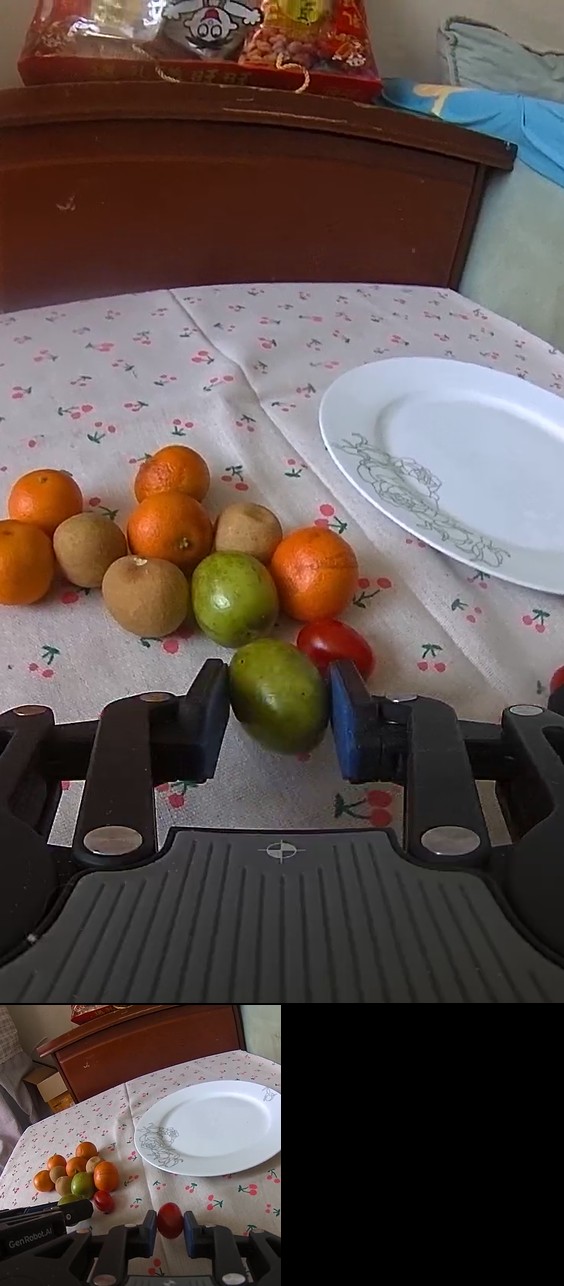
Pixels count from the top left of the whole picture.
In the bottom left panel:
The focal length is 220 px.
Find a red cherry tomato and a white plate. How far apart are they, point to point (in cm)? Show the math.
Red cherry tomato: pixel (170, 1224), depth ~ 13.3 cm
White plate: pixel (274, 1134), depth ~ 21.6 cm
Offset in the image plane ~ 13.3 cm
Depth offset = 21.6 - 13.3 = 8.3 cm
Total distance = sqrt(offset in the image plane**2 + depth offset**2) = sqrt(13.3**2 + 8.3**2) = 15.7 cm
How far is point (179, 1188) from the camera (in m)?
0.214
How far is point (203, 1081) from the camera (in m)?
0.376
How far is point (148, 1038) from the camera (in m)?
0.429
